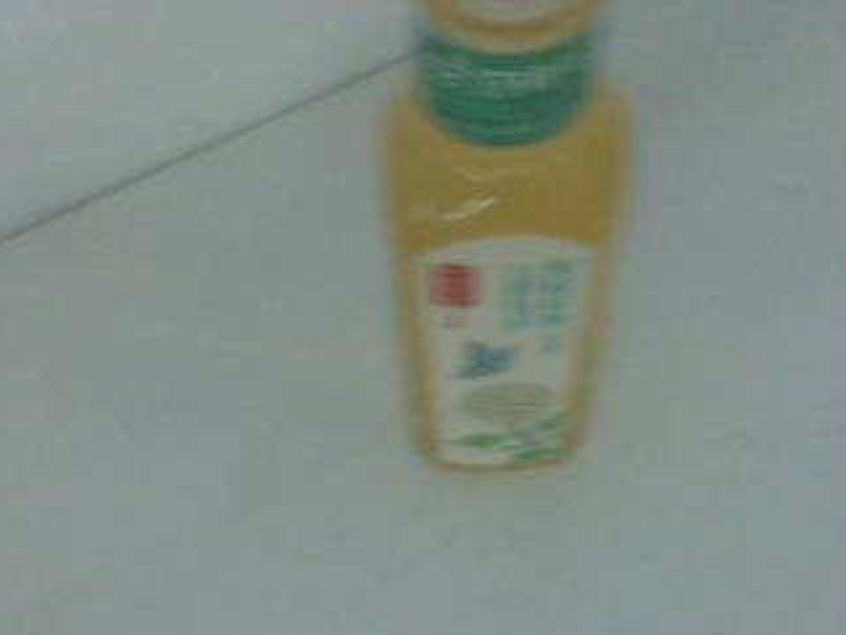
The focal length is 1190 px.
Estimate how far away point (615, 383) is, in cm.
40.9
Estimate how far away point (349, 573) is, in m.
0.381
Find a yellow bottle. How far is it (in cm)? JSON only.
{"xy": [507, 130], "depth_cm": 25.6}
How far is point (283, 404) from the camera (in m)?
0.409
